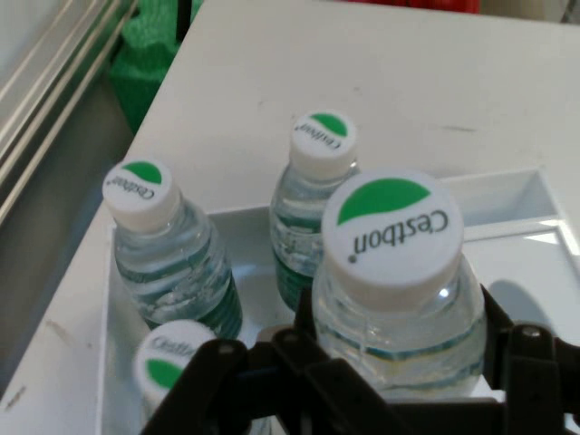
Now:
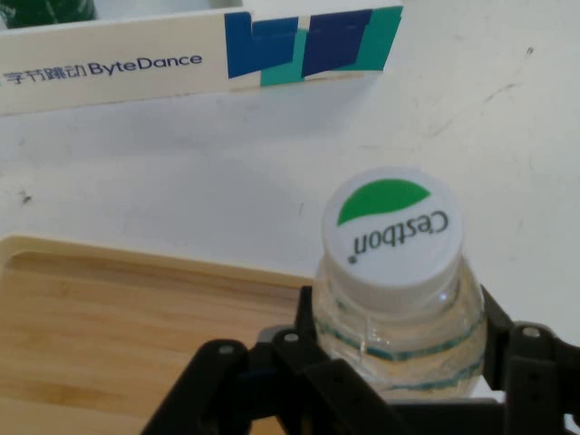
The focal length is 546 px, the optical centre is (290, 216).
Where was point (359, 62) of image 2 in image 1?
out of view
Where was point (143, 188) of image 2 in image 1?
out of view
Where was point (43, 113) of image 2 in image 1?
out of view
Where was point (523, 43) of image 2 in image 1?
out of view
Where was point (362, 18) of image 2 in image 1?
out of view
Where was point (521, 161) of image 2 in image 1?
out of view
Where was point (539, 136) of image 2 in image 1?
out of view
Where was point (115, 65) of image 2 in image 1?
out of view
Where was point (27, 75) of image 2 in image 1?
out of view
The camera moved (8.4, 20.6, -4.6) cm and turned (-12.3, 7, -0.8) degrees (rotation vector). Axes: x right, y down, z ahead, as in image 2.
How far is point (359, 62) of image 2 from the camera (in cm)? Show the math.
Match in image 1: out of view, so can't triangulate
Estimated depth ≈ 40.8 cm
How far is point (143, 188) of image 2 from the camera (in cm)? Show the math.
Match in image 1: out of view, so can't triangulate
Estimated depth ≈ 37.5 cm
